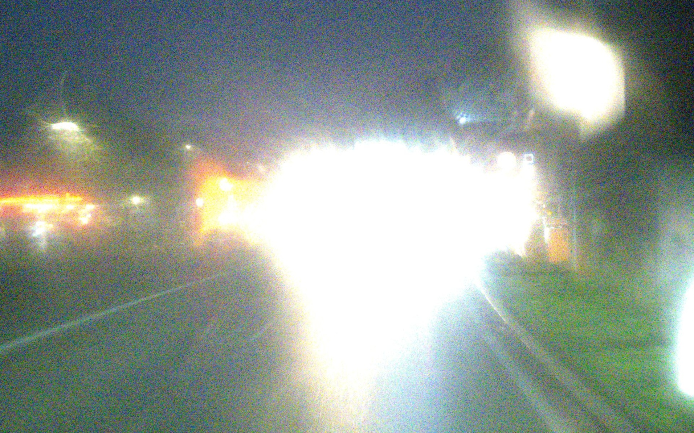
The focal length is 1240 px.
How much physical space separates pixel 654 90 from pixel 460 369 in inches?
442

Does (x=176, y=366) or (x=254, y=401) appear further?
(x=176, y=366)

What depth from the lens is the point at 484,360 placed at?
458 inches

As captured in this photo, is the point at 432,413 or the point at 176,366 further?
the point at 176,366

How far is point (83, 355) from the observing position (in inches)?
439

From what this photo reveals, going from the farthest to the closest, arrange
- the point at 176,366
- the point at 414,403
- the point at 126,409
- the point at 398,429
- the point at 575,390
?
the point at 176,366, the point at 575,390, the point at 414,403, the point at 126,409, the point at 398,429

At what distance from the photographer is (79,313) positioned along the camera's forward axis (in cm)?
1518

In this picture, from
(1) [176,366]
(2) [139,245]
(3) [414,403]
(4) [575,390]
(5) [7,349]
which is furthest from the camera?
(2) [139,245]

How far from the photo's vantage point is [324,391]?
9581mm

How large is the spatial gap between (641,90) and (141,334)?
11.0 m

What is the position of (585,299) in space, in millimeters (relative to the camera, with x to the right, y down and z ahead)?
(2942, 1021, 15357)

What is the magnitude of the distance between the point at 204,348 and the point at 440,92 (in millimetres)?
31345

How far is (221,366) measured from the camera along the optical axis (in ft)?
35.3

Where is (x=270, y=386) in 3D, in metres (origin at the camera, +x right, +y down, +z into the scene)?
(-0.61, 1.34, 9.90)

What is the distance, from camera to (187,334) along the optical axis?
13181 mm

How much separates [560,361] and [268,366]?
2.56m

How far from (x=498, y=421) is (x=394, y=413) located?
0.72 metres

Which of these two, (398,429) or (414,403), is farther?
(414,403)

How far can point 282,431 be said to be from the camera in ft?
26.2

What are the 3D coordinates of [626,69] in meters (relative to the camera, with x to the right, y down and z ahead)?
(4.68, -2.45, 20.81)

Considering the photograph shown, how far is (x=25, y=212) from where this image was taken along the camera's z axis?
90.2 ft

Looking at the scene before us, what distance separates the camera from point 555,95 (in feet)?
69.0

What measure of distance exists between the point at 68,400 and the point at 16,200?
764 inches
